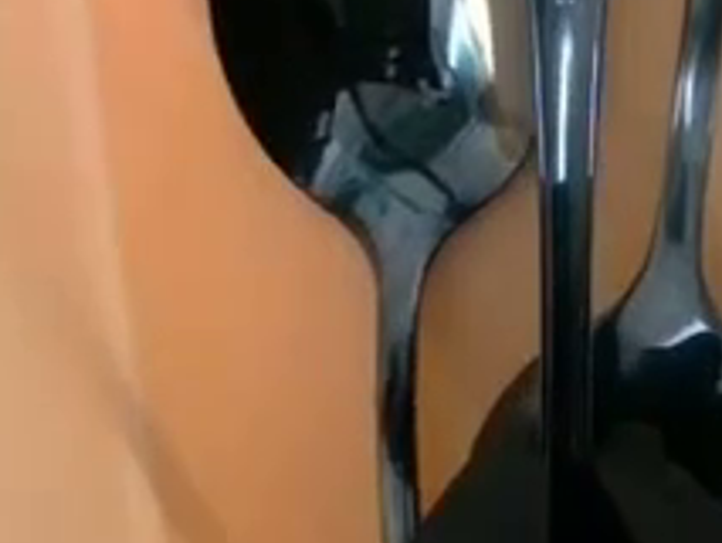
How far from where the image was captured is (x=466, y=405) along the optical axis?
124mm

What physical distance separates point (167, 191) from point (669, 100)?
6.0 centimetres

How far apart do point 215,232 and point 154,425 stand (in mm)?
27

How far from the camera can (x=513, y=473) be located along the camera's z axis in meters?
0.090

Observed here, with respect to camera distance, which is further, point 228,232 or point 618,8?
point 228,232

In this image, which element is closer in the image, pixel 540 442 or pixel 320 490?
pixel 540 442

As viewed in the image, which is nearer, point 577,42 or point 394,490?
point 577,42

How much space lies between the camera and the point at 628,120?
0.368 feet

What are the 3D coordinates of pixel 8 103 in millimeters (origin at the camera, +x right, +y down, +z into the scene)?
(-43, -21, 141)

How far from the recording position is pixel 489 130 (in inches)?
4.34

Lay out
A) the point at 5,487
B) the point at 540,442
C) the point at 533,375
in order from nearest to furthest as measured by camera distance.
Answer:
the point at 540,442 < the point at 533,375 < the point at 5,487

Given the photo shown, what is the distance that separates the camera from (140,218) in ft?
0.448

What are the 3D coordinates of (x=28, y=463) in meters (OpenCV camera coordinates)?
(-0.043, 0.025, 0.148)

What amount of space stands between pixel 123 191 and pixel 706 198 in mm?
69

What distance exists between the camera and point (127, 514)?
14.4 cm

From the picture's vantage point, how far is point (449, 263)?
0.400ft

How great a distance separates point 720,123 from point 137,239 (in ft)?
0.231

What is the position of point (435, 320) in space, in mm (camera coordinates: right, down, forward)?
(9, 6, 124)

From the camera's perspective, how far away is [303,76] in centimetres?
11.5

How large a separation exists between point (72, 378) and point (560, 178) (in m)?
0.072

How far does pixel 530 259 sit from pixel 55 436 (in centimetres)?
6.7

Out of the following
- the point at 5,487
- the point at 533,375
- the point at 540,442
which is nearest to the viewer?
the point at 540,442

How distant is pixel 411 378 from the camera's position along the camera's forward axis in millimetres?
126
